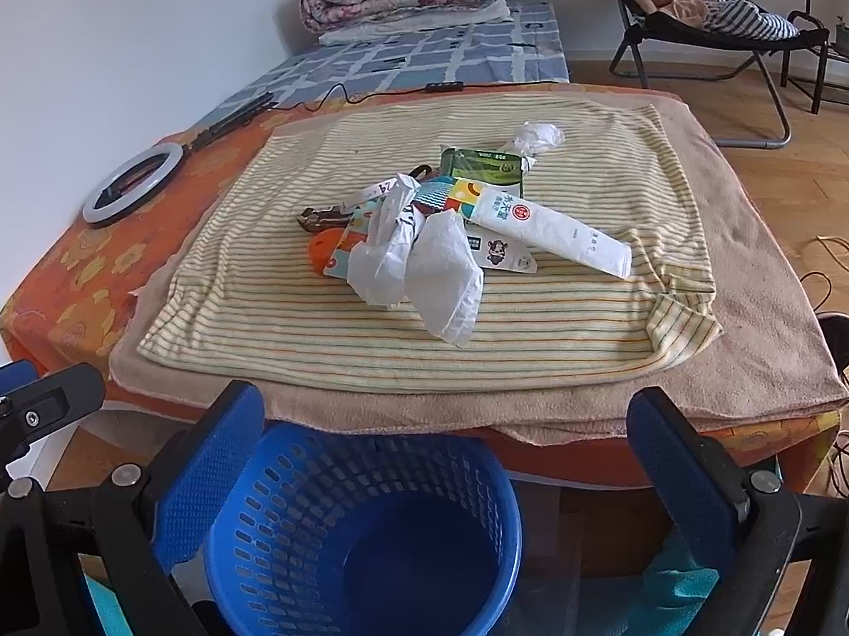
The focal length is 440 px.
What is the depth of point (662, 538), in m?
0.391
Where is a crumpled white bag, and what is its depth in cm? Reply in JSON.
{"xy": [417, 275], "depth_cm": 30.6}
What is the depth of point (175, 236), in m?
0.513
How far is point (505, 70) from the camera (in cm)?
83.8
